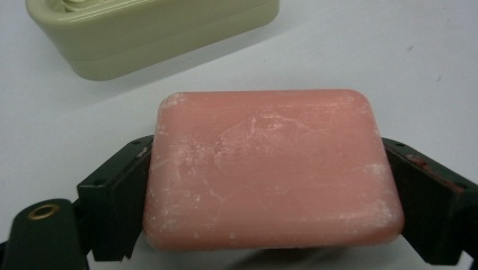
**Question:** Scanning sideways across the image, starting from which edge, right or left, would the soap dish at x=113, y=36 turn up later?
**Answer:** right

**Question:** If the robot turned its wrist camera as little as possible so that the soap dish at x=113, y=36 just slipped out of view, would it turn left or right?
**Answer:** right

